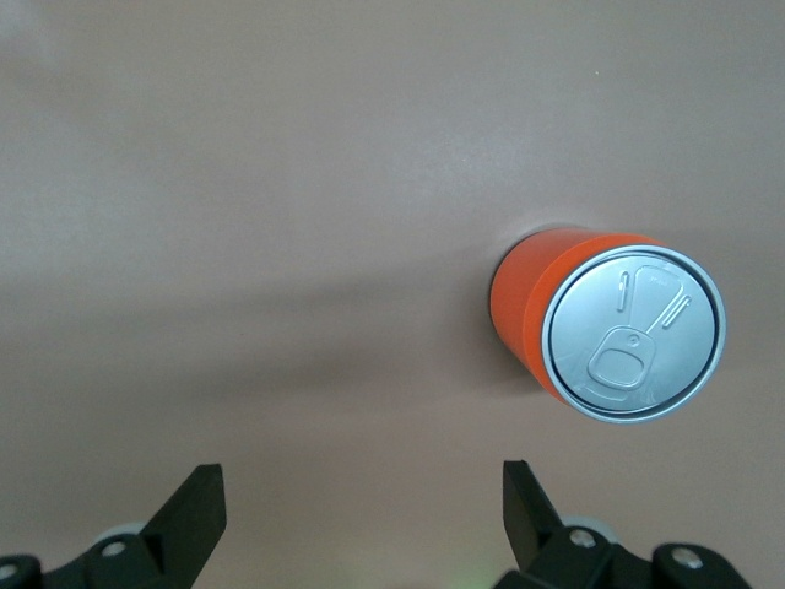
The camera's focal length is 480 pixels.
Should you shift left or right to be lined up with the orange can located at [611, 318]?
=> right
